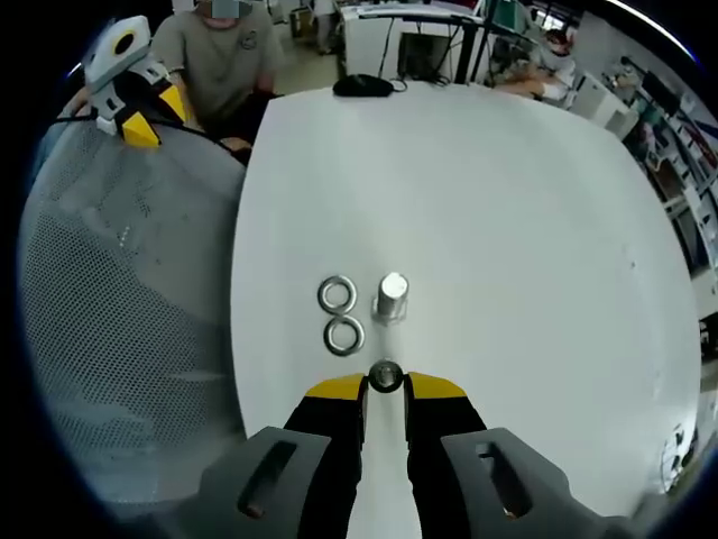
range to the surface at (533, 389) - 177mm
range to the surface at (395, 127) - 314mm
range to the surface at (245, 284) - 220mm
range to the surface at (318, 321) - 207mm
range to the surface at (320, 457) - 46mm
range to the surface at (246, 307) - 211mm
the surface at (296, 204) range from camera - 256mm
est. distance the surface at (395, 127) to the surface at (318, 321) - 295mm
